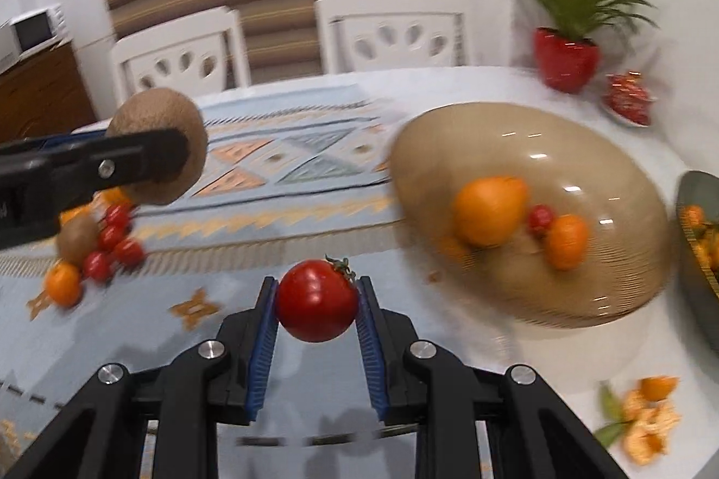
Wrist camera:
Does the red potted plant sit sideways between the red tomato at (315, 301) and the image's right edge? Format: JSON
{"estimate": "yes"}
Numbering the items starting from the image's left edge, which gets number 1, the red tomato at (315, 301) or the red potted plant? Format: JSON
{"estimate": "the red tomato"}
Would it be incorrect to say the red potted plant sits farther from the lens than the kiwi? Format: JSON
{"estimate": "no"}
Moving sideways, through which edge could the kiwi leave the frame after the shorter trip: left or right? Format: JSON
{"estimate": "left"}
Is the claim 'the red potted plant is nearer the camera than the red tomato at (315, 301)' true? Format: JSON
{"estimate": "no"}
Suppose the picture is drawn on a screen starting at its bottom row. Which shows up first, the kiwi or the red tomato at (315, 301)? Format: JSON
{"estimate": "the red tomato"}
